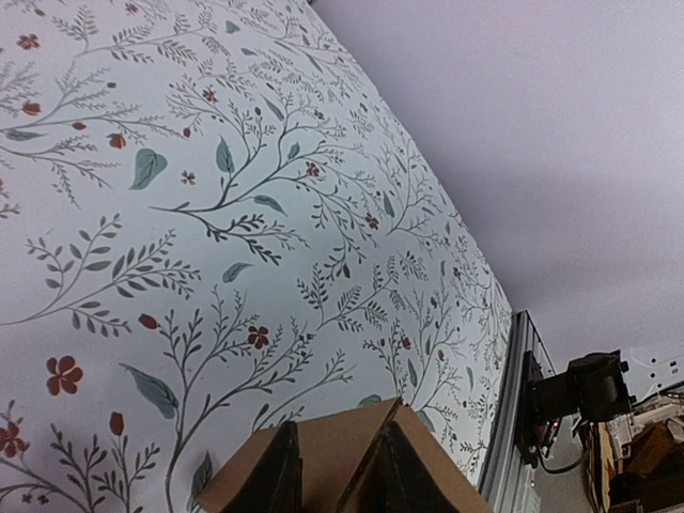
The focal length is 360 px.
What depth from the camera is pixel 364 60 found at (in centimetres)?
60.1

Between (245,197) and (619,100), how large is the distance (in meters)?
0.576

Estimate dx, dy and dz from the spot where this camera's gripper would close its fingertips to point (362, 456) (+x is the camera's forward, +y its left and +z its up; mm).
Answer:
(-3, -6, -5)

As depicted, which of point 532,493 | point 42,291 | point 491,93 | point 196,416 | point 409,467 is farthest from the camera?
point 491,93

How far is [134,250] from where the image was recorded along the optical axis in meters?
0.160

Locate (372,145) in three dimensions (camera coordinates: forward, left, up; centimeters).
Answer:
(42.5, -4.0, 12.5)

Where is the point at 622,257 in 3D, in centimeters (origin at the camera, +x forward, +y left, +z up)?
(51.6, -50.6, -1.2)

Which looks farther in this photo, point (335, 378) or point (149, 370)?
point (335, 378)

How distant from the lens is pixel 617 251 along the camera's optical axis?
0.518 metres

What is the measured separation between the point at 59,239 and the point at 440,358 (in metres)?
0.311

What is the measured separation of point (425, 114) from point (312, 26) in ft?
0.791

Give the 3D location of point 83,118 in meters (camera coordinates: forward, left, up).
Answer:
(0.163, 0.144, 0.075)

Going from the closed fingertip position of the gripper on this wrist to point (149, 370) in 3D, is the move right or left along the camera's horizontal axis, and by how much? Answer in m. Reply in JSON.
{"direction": "left", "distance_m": 0.084}

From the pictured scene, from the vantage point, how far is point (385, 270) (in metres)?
0.318

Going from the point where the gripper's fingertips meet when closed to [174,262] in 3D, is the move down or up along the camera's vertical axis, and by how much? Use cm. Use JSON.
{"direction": "up", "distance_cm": 4.6}

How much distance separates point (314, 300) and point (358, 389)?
6.6 centimetres

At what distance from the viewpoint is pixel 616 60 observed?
40.3cm

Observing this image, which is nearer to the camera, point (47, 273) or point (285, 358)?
point (47, 273)

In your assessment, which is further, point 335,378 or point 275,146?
point 275,146

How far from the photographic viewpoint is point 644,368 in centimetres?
31.3

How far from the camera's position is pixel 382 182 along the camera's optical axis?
0.396m

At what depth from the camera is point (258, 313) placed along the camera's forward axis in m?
0.200

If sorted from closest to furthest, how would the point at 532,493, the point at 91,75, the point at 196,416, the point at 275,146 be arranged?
the point at 196,416 < the point at 91,75 < the point at 275,146 < the point at 532,493

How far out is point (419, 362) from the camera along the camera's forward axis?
293mm

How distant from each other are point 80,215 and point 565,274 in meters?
0.688

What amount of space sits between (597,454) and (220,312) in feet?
2.921

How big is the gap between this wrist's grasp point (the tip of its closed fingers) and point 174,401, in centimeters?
9.0
